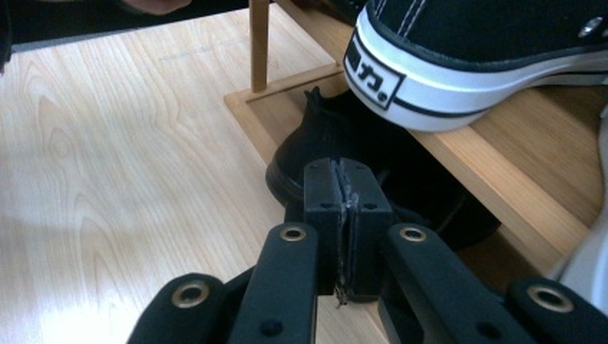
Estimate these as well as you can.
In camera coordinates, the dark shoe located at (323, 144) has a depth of 24 cm.
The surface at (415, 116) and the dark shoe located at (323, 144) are 11 cm apart.
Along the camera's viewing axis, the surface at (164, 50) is 44 cm out.
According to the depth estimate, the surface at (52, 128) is 34 cm from the camera.
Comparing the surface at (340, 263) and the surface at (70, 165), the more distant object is the surface at (70, 165).
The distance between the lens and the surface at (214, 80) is 42 cm.
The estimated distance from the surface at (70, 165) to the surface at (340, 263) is 34 cm.
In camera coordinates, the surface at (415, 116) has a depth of 13 cm.
